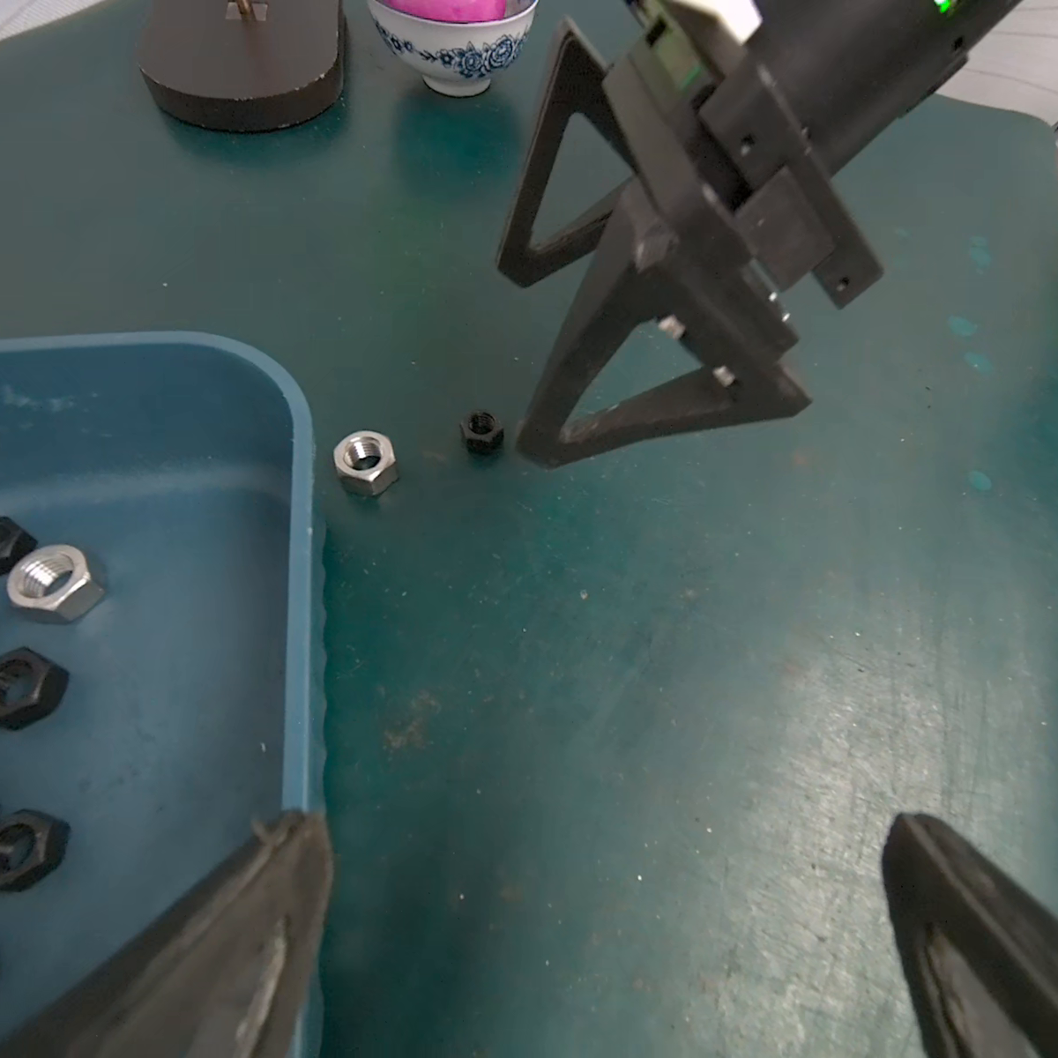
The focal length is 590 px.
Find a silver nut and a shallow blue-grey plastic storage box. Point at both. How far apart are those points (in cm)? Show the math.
Silver nut: at (55, 585), depth ≈ 21.0 cm
Shallow blue-grey plastic storage box: at (137, 443), depth ≈ 22.3 cm
Offset in the image plane ≈ 5.3 cm
Depth offset = 22.3 - 21.0 = 1.3 cm
Distance = √(offset in the image plane² + depth offset²) = √(5.3² + 1.3²) = 5.5 cm
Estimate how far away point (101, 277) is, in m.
0.29
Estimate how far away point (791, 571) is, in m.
0.26
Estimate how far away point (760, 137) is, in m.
0.13
